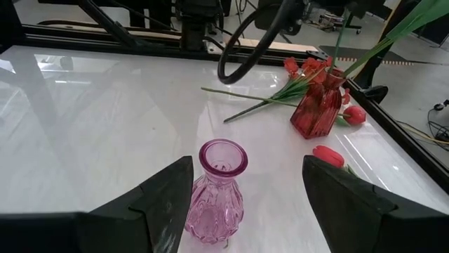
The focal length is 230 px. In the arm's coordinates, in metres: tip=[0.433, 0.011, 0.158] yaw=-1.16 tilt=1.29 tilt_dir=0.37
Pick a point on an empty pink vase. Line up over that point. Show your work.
Empty pink vase: at (216, 190)
Going straight down, the gripper lands: below the picture
Error right in the picture ≈ -0.010 m
Error up in the picture ≈ 0.040 m
Picture right, in the arm's axes = (cos(yaw), sin(yaw)) = (cos(-1.16), sin(-1.16)) = (0.399, -0.917)
Picture up, in the arm's axes = (-sin(yaw), cos(yaw)) = (0.917, 0.399)
Move = error right · picture right + error up · picture up = -0.010 · (0.399, -0.917) + 0.040 · (0.917, 0.399) = (0.033, 0.025) m
Goal = tip + move = (0.433, 0.011) + (0.033, 0.025) = (0.466, 0.036) m
Length of the move = √(0.033² + 0.025²) = 0.041 m
Lined up already (within 0.02 m)? 0.041 ≥ 0.02, so no
